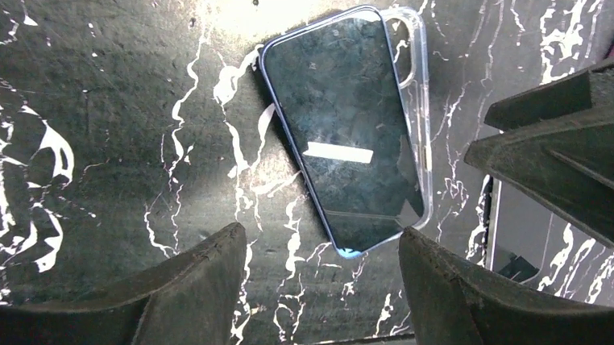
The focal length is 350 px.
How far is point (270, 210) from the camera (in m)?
0.223
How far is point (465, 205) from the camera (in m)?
0.290
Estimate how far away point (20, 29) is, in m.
0.148
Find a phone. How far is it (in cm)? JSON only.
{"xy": [326, 66], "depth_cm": 18.4}
